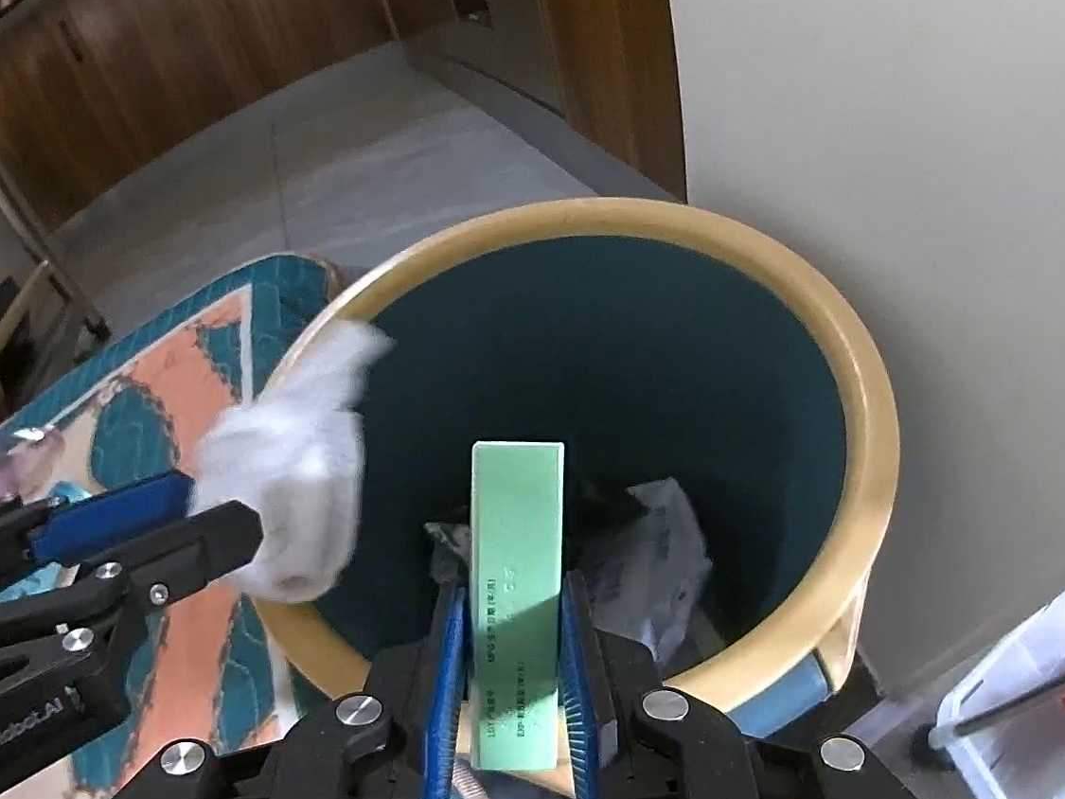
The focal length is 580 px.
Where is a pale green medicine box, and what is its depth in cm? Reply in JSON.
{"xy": [519, 519], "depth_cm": 11.1}
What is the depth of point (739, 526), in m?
0.339
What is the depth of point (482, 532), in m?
0.110
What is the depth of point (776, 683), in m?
0.135
